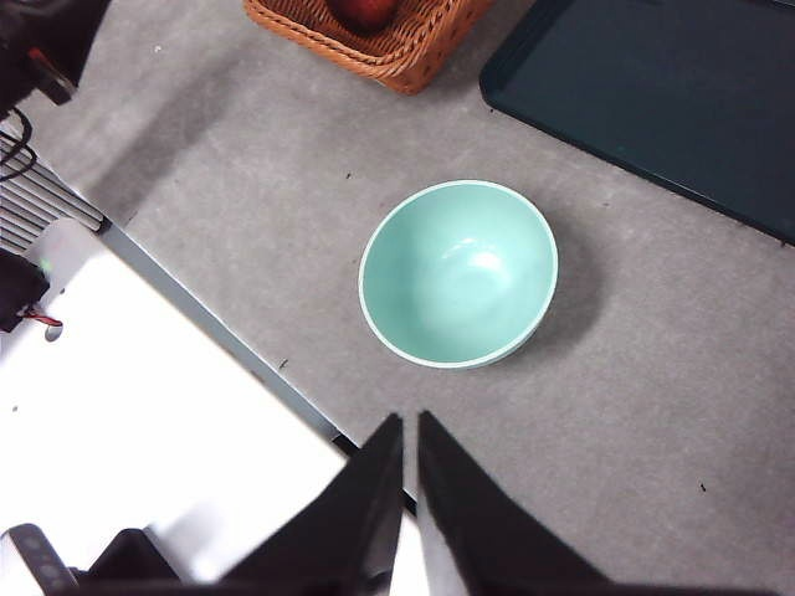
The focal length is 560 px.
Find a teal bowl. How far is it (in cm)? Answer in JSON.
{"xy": [460, 267], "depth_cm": 38.7}
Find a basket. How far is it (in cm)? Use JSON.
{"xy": [401, 56], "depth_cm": 39.3}
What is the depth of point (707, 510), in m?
0.29
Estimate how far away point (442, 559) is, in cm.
8.8
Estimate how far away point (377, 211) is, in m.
0.43
